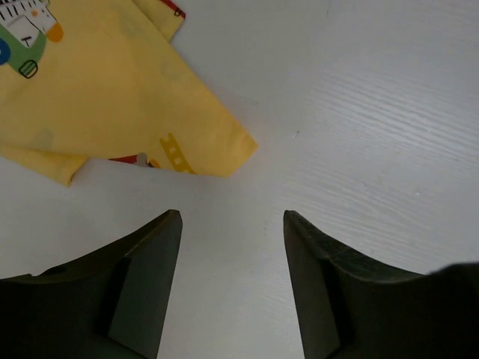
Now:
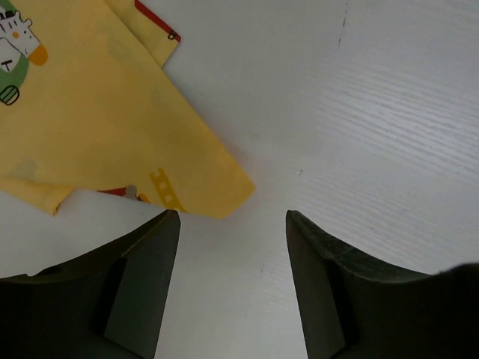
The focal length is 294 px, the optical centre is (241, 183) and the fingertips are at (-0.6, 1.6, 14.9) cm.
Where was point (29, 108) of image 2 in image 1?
[46, 81]
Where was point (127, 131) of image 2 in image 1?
[138, 101]
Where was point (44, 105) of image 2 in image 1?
[61, 77]
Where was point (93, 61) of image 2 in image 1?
[106, 37]
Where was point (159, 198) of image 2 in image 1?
[168, 162]
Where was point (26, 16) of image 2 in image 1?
out of view
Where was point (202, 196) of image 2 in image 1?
[209, 157]
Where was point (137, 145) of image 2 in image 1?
[147, 113]
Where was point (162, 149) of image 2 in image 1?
[170, 116]
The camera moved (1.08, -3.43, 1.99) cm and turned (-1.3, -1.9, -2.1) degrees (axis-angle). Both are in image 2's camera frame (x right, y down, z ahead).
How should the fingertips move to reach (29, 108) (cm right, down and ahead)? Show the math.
In image 1: (46, 81)
Lens distortion: small
With the camera's turn undone = (46, 81) rotated by (1.3, 1.9, 2.1) degrees = (62, 69)
Disparity in y = 69 - 108 = -39 px
Pixels from centre = 69 - 183 = -114 px
Depth = (focal length * move down - pixels from centre * move ahead) / disparity = (294 * (-3.43) - (-114) * 1.99) / (-39) = (-1008.42 - (-226.86)) / (-39) = -781.56 / (-39) = 20.0 cm
Right of the camera ~ -14.6 cm
Down from the camera ~ -5.2 cm
From the fingertips = (right, down, depth) - fingertips = (-14.6, -5.2, 20.0) - (-0.6, 1.6, 14.9) = (-14.0, -6.8, 5.1) cm
Would closing now pinch that exact spot? no
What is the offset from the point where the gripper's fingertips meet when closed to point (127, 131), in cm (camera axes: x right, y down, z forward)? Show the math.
In image 1: (138, 101)
Lens distortion: small
With the camera's turn undone = (138, 101) rotated by (1.3, 1.9, 2.1) degrees = (151, 91)
Disparity in y = 91 - 131 = -40 px
Pixels from centre = 91 - 183 = -92 px
Depth = (focal length * move down - pixels from centre * move ahead) / disparity = (294 * (-3.43) - (-92) * 1.99) / (-40) = (-1008.42 - (-183.08)) / (-40) = -825.34 / (-40) = 20.6 cm
Right of the camera = (x - centre x) * depth / focal length = (127 - 241) * 20.6 / 294 = -8.0 cm
Down from the camera = (y - centre y) * depth / focal length = (131 - 183) * 20.6 / 294 = -3.6 cm
From the fingertips = (right, down, depth) - fingertips = (-8.0, -3.6, 20.6) - (-0.6, 1.6, 14.9) = (-7.4, -5.2, 5.7) cm
Would closing now pinch that exact spot? no
